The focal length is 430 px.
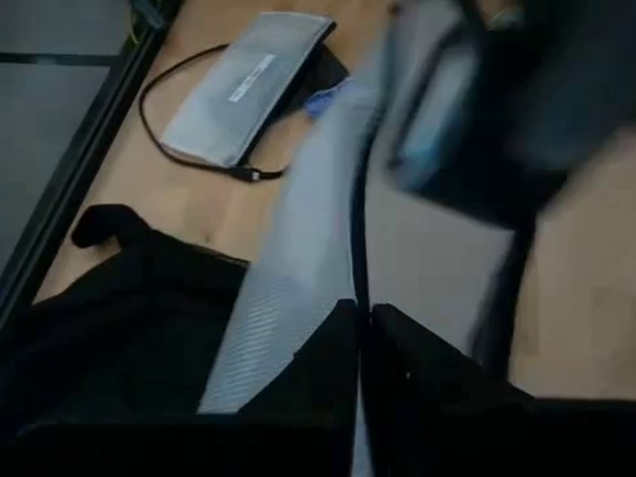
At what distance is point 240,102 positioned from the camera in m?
0.491

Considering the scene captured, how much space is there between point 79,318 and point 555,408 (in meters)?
0.332

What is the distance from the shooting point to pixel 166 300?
330 millimetres

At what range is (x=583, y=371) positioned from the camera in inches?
13.40

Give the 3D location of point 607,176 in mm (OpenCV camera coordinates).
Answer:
(280, -60, 414)

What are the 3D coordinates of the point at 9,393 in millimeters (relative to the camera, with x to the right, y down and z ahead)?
(-196, 99, 269)

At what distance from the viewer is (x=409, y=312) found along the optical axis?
37.7cm

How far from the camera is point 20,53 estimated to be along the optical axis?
6.941 feet

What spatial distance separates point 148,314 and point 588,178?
0.419 meters

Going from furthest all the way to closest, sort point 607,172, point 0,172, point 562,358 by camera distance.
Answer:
point 0,172 → point 607,172 → point 562,358

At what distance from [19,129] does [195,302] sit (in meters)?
2.040

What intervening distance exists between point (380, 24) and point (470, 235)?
1.023ft

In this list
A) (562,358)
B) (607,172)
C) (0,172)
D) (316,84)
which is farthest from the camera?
(0,172)

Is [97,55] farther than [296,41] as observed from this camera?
Yes

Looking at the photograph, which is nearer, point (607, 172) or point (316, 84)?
point (607, 172)

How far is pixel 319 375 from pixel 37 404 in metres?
0.305

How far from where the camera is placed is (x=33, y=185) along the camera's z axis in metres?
1.715

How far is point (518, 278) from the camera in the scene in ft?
1.250

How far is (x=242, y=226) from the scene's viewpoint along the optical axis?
0.438 metres

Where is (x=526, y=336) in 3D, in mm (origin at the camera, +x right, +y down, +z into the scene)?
(174, 82, 357)

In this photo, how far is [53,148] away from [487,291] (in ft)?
6.410

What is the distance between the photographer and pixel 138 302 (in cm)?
32.4

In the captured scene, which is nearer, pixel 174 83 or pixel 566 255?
pixel 566 255
